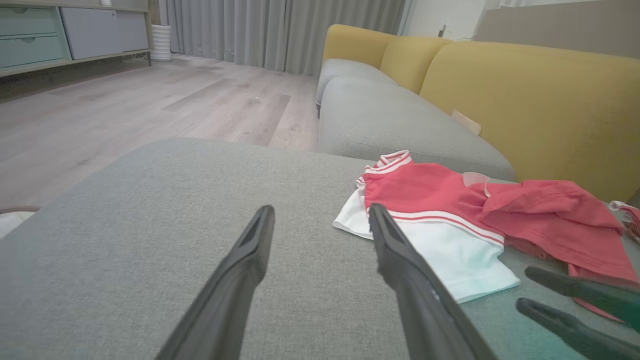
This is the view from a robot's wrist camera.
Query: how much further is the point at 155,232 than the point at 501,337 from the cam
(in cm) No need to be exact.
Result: 4 centimetres.
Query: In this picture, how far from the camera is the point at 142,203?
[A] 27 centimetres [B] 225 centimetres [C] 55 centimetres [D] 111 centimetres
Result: A
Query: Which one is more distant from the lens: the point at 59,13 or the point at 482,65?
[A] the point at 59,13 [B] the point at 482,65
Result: A
